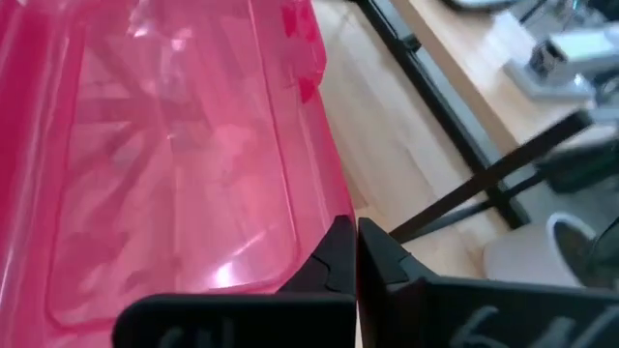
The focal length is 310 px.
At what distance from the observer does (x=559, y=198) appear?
37.1 centimetres

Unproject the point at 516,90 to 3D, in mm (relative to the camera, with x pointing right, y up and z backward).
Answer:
(148, 62, -228)

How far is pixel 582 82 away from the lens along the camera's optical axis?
0.822 feet

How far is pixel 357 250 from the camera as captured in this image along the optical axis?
0.08 m

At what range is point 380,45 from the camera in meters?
0.52

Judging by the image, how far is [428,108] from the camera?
47.3cm

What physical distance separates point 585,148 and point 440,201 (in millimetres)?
113

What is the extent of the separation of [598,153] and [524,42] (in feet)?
0.40

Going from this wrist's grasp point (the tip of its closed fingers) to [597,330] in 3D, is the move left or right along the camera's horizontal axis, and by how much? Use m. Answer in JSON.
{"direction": "right", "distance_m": 0.021}

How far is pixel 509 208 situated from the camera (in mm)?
384

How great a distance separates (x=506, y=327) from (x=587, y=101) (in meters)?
0.31

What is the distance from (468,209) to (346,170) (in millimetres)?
165

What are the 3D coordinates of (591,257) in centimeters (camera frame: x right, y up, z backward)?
(25.2, -7.5, -28.2)

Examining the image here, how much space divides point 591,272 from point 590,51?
19.7 centimetres

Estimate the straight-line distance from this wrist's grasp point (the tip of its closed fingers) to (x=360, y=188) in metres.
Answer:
0.22

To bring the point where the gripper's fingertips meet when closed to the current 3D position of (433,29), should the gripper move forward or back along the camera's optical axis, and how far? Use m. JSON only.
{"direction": "forward", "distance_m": 0.117}

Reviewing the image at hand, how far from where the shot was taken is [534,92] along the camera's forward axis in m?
0.23

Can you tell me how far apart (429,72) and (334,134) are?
25.1cm

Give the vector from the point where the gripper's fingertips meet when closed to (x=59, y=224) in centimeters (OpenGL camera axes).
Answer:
(-16.7, -1.2, -8.2)

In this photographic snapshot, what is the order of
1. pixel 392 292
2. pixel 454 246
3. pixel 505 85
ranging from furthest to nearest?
pixel 454 246 > pixel 505 85 > pixel 392 292

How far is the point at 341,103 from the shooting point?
0.39 meters

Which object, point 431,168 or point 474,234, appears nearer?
point 474,234

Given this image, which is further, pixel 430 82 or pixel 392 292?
pixel 430 82

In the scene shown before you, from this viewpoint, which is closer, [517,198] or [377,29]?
[517,198]

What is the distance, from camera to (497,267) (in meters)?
0.33

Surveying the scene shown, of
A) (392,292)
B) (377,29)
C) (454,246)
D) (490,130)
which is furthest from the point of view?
(377,29)

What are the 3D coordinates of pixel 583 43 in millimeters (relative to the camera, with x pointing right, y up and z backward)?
(192, 94, -222)
